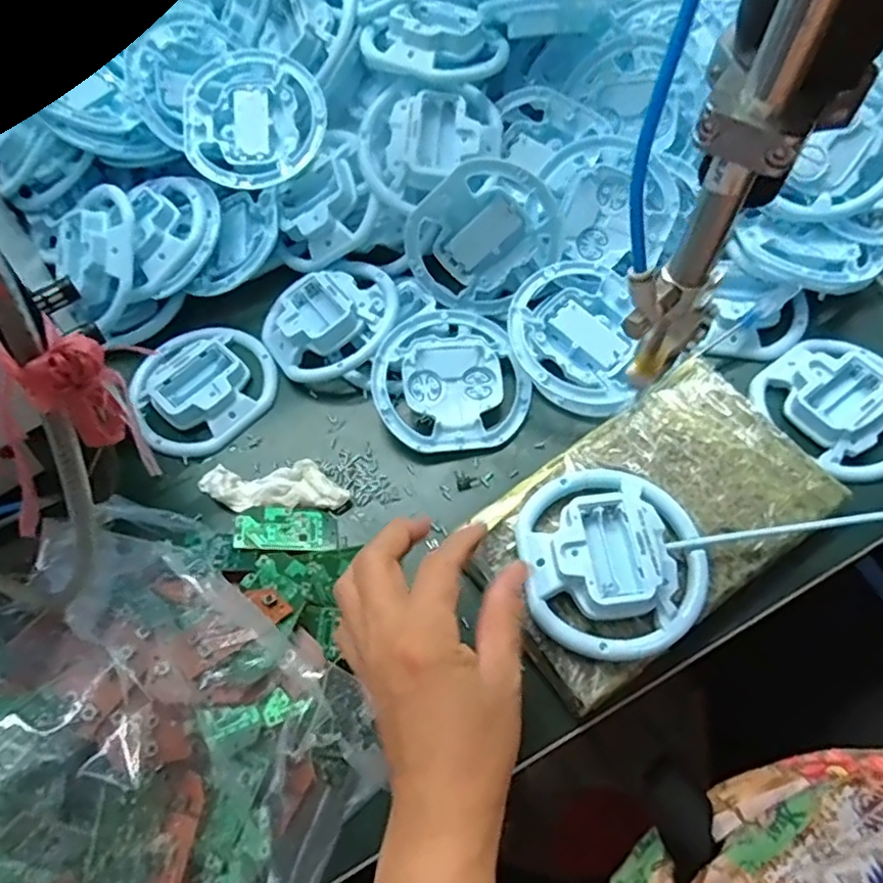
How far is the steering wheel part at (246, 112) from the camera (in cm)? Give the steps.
Endpoints: (182, 120), (327, 120)
Real size ≈ 10.6 cm
Size in pixels = 327 − 182 = 145 px
Focal length ≈ 660 px
Depth = focal length × real size / size in pixels = 660 × 10.6 / 145 = 48.2 cm
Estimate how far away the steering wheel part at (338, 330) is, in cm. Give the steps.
Endpoints: (276, 362), (393, 281)
Real size ≈ 10.1 cm
Size in pixels = √((393 − 276)² + (362 − 281)²) = 142 px
Depth = focal length × real size / size in pixels = 660 × 10.1 / 142 = 46.9 cm
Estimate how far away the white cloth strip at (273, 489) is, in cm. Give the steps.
Endpoints: (201, 492), (346, 489)
Real size ≈ 9.3 cm
Size in pixels = √((346 − 201)² + (492 − 489)²) = 145 px
Depth = focal length × real size / size in pixels = 660 × 9.3 / 145 = 42.3 cm
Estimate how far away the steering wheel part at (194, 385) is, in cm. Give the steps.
Endpoints: (129, 391), (277, 391)
Real size ≈ 10.5 cm
Size in pixels = 277 − 129 = 148 px
Depth = focal length × real size / size in pixels = 660 × 10.5 / 148 = 46.8 cm
